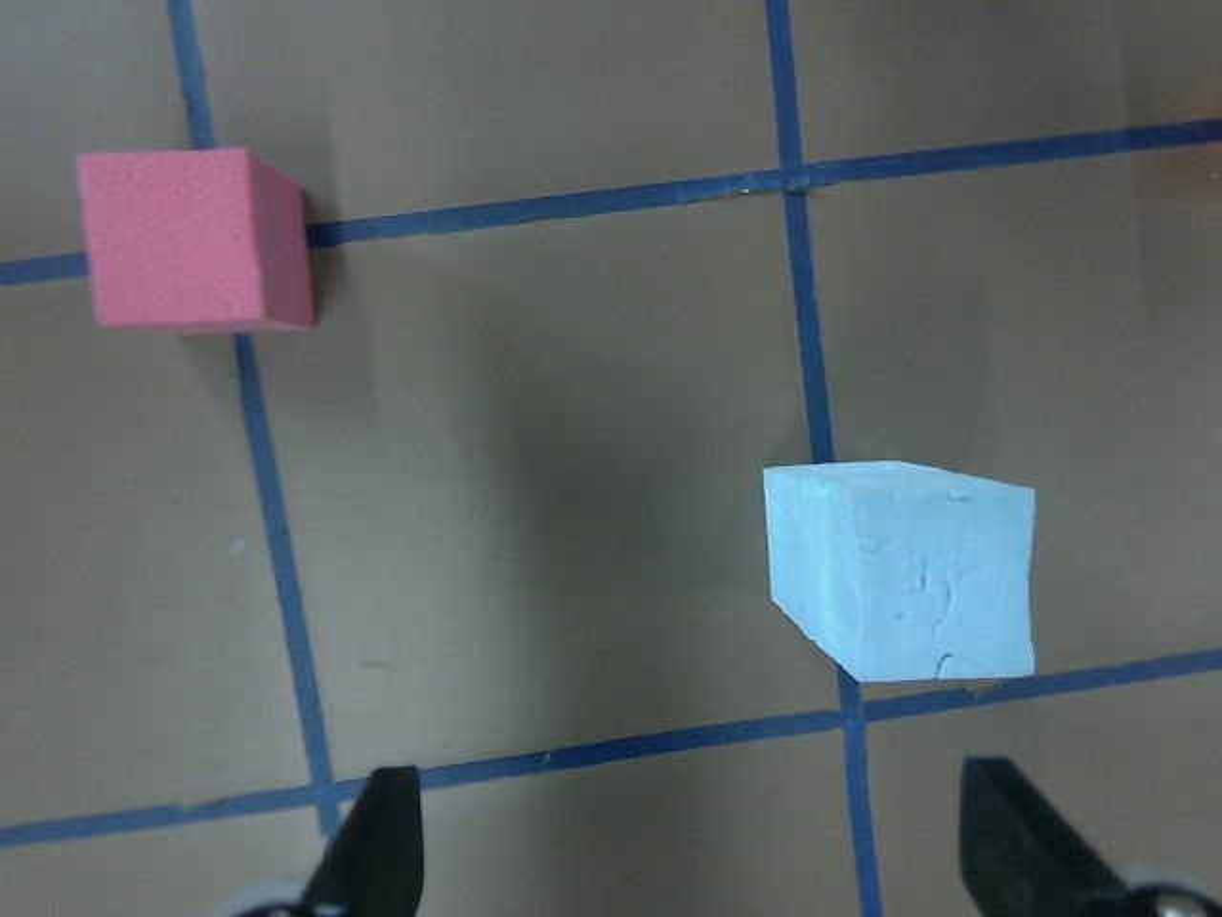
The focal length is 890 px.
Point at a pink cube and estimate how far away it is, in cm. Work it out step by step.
Position in the image: (193, 230)
Edges: (89, 245), (305, 238)
Apparent size = sqrt((305 - 89)**2 + (245 - 238)**2) = 216 px
Actual size ~ 7.7 cm
Depth = focal length * actual size / apparent size = 890 * 7.7 / 216 = 31.7 cm
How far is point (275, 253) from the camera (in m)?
0.332
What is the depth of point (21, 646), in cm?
37.5
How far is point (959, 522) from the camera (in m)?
0.274
